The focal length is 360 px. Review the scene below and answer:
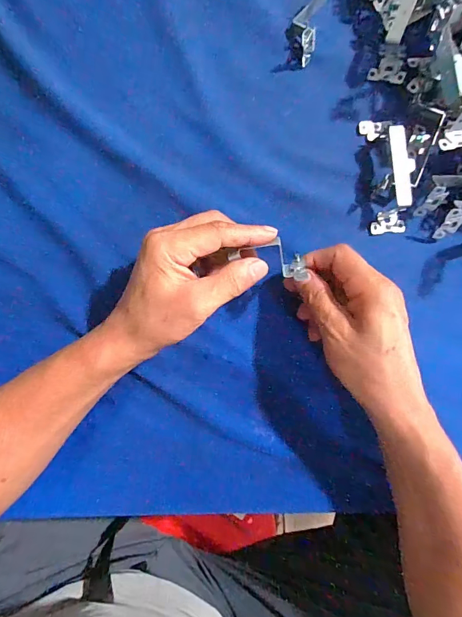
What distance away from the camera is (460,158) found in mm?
340

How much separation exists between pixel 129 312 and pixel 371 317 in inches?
6.79

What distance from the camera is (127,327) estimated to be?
26.0cm

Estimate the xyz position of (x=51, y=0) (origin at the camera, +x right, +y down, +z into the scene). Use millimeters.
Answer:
(-166, -284, 314)

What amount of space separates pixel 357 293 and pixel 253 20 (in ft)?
0.90

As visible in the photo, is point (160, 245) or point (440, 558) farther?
point (440, 558)

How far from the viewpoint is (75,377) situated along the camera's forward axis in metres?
0.26

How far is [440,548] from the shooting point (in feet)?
0.90

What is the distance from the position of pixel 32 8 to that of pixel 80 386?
13.51 inches

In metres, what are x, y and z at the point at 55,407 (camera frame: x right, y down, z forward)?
(-0.129, 0.072, 0.262)

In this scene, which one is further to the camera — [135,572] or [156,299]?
[135,572]

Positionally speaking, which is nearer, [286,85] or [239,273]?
[239,273]

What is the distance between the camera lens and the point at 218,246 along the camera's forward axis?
253mm

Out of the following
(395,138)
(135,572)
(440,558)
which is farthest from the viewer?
(135,572)

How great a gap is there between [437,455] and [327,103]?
1.016 ft

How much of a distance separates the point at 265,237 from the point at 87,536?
1.340 feet

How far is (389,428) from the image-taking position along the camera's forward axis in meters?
0.27

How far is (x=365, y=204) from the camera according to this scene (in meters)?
0.34

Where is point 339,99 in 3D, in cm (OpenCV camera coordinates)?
(10.2, -19.8, 33.4)

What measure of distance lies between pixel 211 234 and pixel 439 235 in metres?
0.22

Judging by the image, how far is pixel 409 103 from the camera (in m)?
0.33

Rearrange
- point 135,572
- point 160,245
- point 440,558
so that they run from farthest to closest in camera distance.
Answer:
point 135,572 > point 440,558 > point 160,245

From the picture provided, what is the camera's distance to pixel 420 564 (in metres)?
0.29
